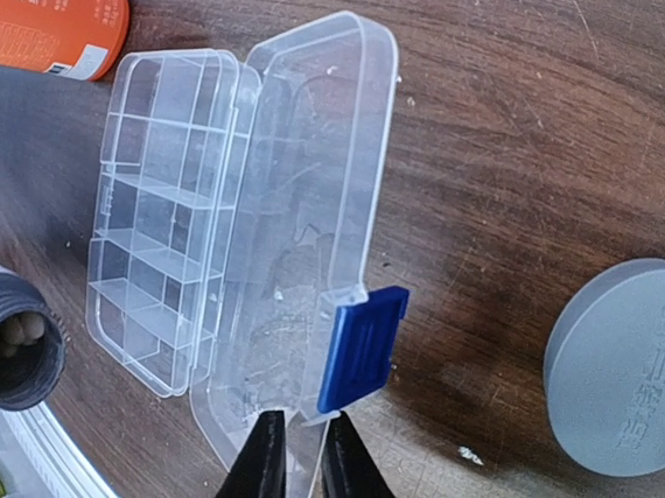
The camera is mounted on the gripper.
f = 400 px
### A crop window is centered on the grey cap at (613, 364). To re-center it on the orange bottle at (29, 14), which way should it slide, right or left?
left

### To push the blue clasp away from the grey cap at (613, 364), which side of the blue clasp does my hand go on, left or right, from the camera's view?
right

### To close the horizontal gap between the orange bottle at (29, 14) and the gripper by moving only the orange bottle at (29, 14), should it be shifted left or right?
right

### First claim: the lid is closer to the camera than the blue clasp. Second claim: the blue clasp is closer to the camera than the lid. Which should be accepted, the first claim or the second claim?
the second claim

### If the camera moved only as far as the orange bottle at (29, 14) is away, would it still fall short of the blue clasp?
no

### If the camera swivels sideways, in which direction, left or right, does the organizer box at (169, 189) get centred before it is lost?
left

